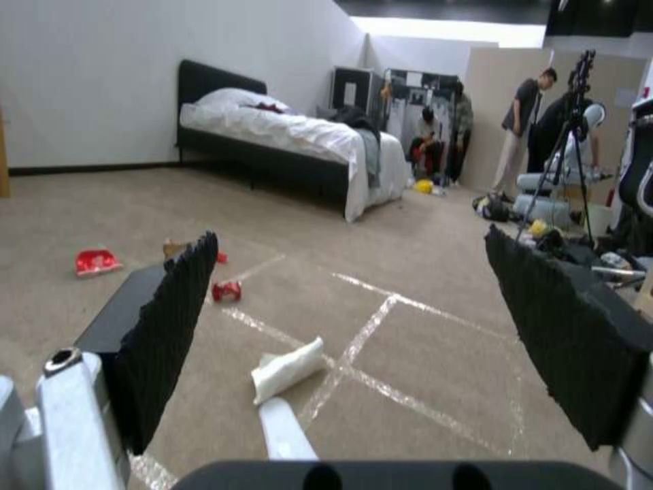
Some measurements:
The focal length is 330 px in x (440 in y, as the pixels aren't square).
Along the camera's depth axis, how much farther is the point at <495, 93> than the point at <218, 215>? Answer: 10.8 ft
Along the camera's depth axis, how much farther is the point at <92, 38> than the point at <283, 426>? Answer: 6.0 ft
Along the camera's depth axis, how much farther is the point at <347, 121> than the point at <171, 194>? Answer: 1.3 ft
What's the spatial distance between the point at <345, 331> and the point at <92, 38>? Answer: 9.2 ft
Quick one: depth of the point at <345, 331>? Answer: 4.1 ft
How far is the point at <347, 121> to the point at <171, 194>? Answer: 5.1 ft
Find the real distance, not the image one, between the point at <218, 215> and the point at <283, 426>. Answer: 5.5 ft
